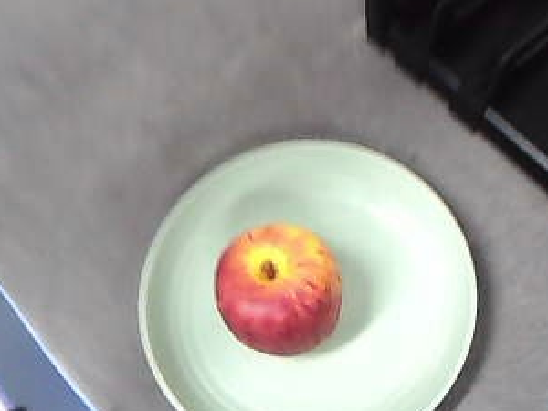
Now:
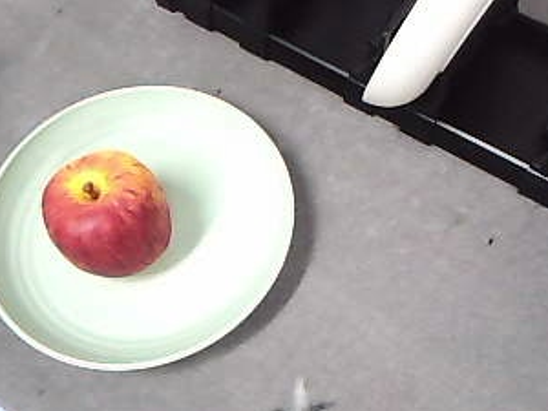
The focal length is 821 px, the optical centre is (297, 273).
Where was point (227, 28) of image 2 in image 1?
[439, 85]
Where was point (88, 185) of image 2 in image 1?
[267, 263]
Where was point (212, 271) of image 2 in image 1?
[373, 367]
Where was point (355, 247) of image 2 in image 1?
[530, 375]
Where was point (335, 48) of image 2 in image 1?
out of view
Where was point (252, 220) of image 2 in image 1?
[426, 320]
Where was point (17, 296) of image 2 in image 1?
[171, 350]
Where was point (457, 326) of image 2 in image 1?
out of view
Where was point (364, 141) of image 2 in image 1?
out of view
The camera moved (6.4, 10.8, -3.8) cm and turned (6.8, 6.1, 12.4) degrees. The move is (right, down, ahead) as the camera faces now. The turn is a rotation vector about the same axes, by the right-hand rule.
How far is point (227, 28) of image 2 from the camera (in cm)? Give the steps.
In image 1: (439, 85)
Lens distortion: small
Without the rotation = (439, 85) rotated by (-6.8, -6.1, -12.4) degrees = (317, 170)
Parallax in y = 170 - 28 = 142 px
Pixels from centre = 170 - 273 = -103 px
Depth = (focal length * move down - pixels from centre * move ahead) / parallax = (821 * 10.8 - (-103) * (-3.8)) / 142 = (8866.8 - 391.4) / 142 = 8475.4 / 142 = 59.7 cm
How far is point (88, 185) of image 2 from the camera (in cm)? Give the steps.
In image 1: (267, 263)
Lens distortion: small
Without the rotation = (267, 263) rotated by (-6.8, -6.1, -12.4) degrees = (188, 377)
Parallax in y = 377 - 185 = 192 px
Pixels from centre = 377 - 273 = 104 px
Depth = (focal length * move down - pixels from centre * move ahead) / parallax = (821 * 10.8 - 104 * (-3.8)) / 192 = (8866.8 - (-395.2)) / 192 = 9262 / 192 = 48.2 cm
